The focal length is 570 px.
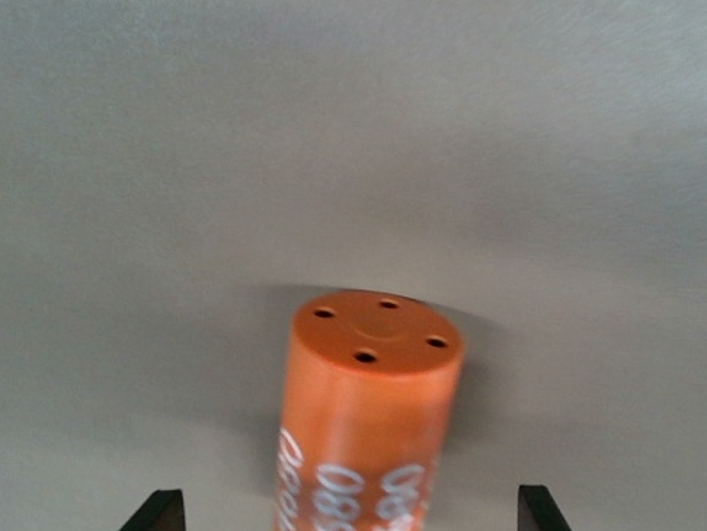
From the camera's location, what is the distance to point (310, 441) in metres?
0.142

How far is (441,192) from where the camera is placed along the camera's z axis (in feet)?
0.498

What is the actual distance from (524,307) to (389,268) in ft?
0.137

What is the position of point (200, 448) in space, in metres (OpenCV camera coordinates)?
(-0.051, 0.062, 0.191)

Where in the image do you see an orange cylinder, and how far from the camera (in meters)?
(362, 445), 0.136 meters

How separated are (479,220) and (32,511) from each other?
0.618 ft

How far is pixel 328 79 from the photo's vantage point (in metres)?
0.143

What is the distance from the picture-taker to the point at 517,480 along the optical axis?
188mm

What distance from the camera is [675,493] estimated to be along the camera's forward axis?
18.5 centimetres

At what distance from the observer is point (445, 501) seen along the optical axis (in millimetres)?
193

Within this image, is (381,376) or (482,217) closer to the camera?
(381,376)

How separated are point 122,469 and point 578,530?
0.532ft

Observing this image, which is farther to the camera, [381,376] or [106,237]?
[106,237]

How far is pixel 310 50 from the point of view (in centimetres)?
14.1

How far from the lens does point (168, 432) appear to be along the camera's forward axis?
189mm

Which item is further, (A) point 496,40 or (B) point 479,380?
(B) point 479,380

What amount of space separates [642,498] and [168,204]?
182 millimetres

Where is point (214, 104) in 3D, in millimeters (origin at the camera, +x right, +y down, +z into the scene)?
(-35, -41, 147)
